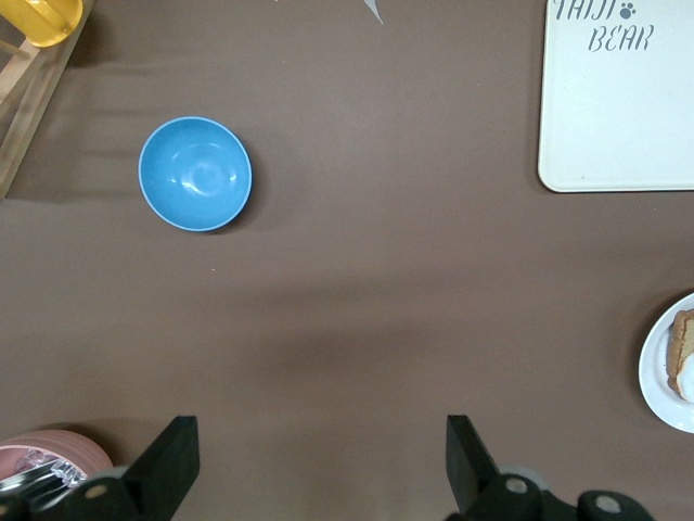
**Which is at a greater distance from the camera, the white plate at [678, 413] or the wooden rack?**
the white plate

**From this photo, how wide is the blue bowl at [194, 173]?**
~5.3 inches

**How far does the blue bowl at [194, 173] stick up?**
~1.6 inches

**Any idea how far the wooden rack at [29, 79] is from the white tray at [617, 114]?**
~28.9 inches

